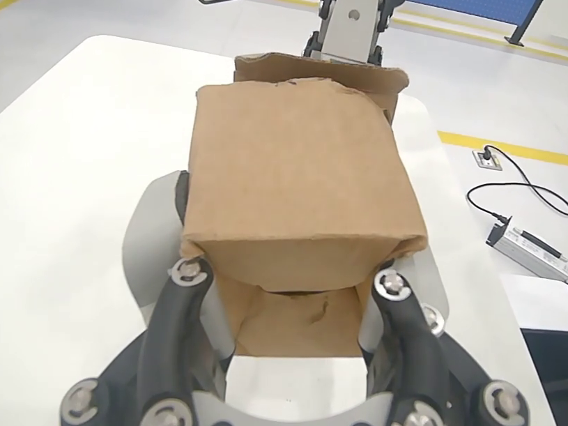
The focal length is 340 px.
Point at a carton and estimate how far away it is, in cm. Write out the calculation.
Position in the image: (302, 196)
Endpoints: (188, 198), (422, 218)
Apparent size = √((422 - 188)² + (218 - 198)²) = 235 px
True size ≈ 6.9 cm
Distance from the camera = focal length · true size / apparent size = 340 · 6.9 / 235 = 10.0 cm
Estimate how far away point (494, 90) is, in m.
2.171
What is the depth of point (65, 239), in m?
0.293
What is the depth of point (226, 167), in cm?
10.5
